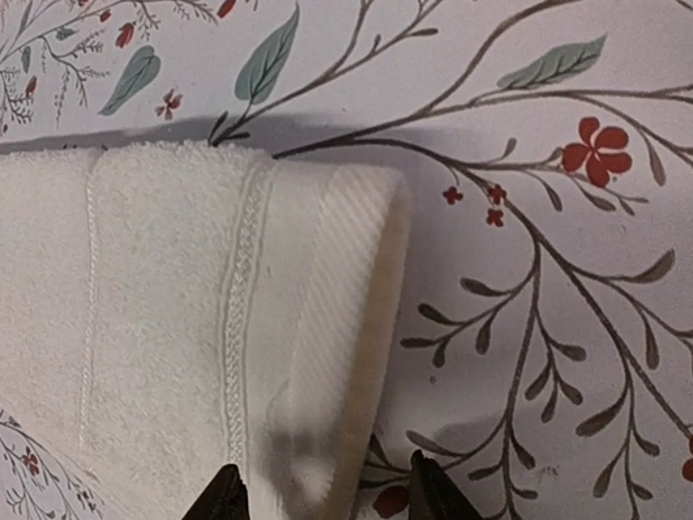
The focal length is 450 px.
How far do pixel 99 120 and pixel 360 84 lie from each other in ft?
0.35

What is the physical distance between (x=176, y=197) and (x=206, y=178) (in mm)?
13

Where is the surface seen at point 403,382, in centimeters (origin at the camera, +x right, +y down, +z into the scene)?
(1.3, 2.8, 9.9)

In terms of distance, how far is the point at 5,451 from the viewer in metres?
0.17

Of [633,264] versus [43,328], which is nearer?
[633,264]

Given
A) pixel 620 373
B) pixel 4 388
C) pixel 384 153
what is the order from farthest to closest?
1. pixel 4 388
2. pixel 384 153
3. pixel 620 373

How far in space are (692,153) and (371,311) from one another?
0.264ft

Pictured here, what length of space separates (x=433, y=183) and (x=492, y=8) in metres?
0.05

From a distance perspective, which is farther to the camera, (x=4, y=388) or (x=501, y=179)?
(x=4, y=388)

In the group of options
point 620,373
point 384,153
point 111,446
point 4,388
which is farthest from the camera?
point 4,388

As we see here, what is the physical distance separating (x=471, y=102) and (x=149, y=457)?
135 mm

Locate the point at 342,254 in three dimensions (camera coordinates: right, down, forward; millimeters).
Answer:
(-1, -1, 89)

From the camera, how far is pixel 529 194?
0.298 feet

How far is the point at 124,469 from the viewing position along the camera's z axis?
12.5 cm

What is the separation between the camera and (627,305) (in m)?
0.08

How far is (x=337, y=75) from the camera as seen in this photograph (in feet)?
0.36

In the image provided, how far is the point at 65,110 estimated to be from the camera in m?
0.16

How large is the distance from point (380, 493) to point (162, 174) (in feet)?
0.33

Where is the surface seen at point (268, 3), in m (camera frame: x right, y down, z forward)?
(-0.023, -0.078, 0.119)

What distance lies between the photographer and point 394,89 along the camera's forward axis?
0.10 metres

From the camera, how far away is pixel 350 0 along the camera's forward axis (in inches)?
4.28

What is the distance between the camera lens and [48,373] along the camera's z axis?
14.3cm

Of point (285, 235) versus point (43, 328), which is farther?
point (43, 328)
